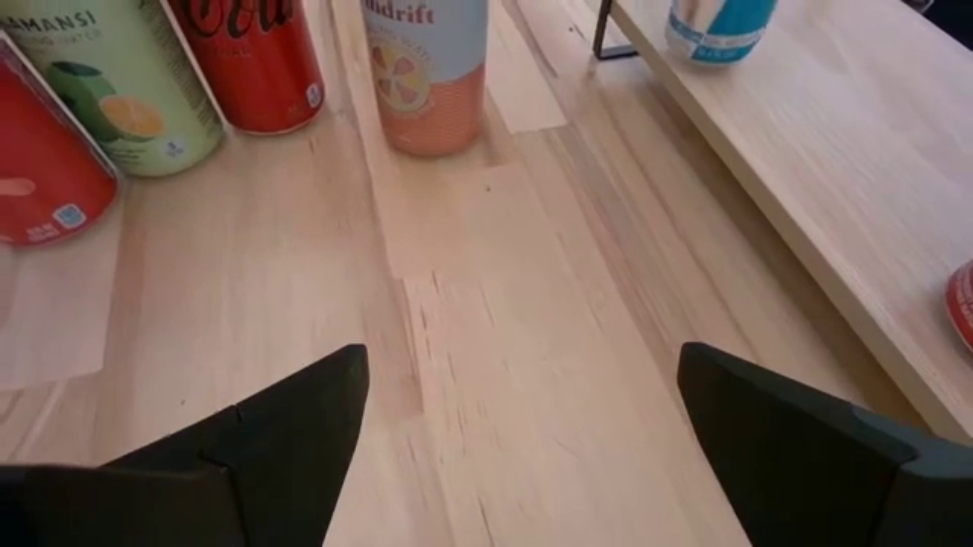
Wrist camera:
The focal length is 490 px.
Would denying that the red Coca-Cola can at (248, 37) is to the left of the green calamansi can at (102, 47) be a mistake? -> No
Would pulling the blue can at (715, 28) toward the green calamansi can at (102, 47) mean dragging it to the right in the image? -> No
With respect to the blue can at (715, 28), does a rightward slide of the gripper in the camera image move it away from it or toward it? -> Toward it
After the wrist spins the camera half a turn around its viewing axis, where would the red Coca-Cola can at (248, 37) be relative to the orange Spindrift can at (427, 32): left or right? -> Right
